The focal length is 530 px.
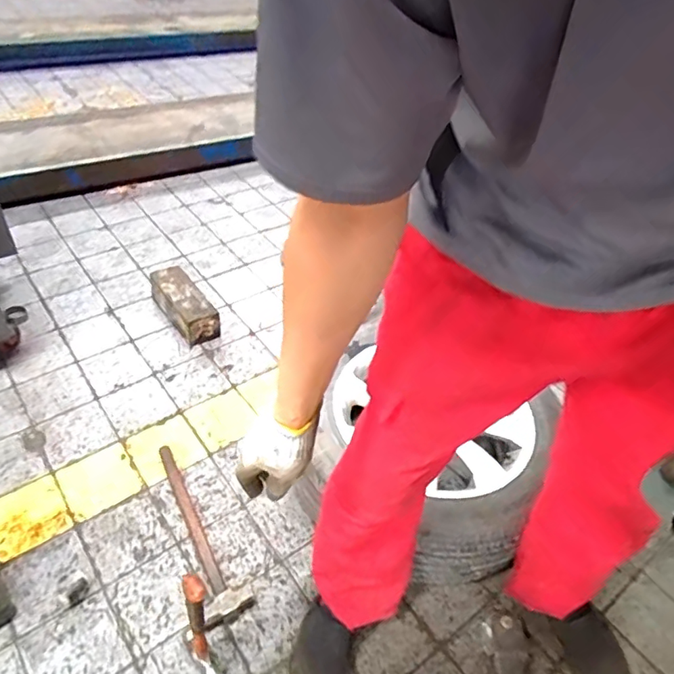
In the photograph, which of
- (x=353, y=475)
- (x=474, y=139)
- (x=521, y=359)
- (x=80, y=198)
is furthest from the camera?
(x=80, y=198)

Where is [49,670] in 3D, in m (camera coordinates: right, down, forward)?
(-0.493, 0.571, 0.908)

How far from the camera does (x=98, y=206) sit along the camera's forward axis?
1999 millimetres

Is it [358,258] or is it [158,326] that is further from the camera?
[158,326]

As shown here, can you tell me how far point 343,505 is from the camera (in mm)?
752

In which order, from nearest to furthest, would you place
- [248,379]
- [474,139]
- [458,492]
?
[474,139], [458,492], [248,379]

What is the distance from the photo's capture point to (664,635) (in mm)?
1053

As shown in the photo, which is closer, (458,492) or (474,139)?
(474,139)

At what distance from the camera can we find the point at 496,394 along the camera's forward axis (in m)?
0.595

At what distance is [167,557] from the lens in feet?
3.511

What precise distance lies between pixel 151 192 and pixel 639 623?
6.666ft

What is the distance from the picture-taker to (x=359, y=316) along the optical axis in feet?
1.656

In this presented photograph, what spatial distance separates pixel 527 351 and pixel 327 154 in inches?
13.71

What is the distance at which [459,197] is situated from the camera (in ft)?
1.752

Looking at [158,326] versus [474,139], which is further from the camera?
[158,326]

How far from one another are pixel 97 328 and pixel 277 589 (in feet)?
3.000

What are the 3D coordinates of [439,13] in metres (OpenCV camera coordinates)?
(0.045, -0.143, 0.234)

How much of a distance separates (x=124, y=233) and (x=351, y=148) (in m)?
1.752

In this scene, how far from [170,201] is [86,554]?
138.9 cm

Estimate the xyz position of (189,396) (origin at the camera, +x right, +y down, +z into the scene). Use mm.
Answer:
(-382, 154, 1375)

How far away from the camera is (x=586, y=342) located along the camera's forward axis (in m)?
0.564

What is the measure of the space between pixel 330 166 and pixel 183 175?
2017 mm

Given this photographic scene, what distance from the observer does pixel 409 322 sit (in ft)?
1.932
